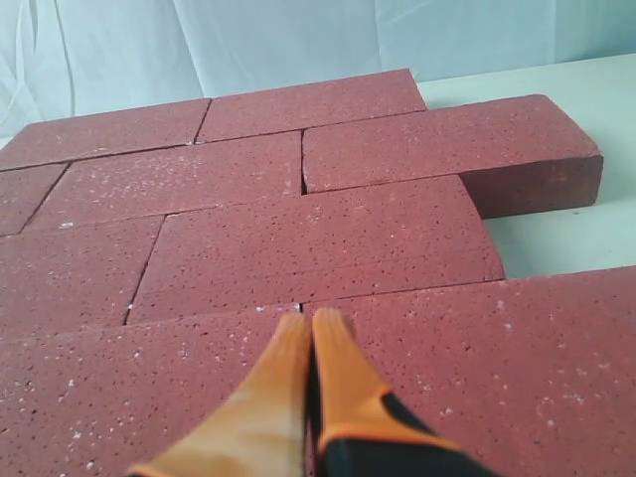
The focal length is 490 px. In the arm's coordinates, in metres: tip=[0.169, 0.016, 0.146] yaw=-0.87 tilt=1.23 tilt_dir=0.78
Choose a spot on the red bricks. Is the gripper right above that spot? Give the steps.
Red bricks: pixel (319, 244)
Going straight down, the gripper lands: below the picture
Error right in the picture ≈ -0.021 m
Error up in the picture ≈ 0.178 m
Picture right, in the arm's axes = (cos(yaw), sin(yaw)) = (cos(-0.87), sin(-0.87)) = (0.645, -0.764)
Picture up, in the arm's axes = (-sin(yaw), cos(yaw)) = (0.764, 0.645)
Move = error right × picture right + error up × picture up = -0.021 × (0.645, -0.764) + 0.178 × (0.764, 0.645) = (0.122, 0.131) m
New position = tip + move = (0.169, 0.016) + (0.122, 0.131) = (0.291, 0.147) m
Distance to move = √(0.122² + 0.131²) = 0.179 m
Lined up (within 0.02 m)? 0.179 ≥ 0.02, so no
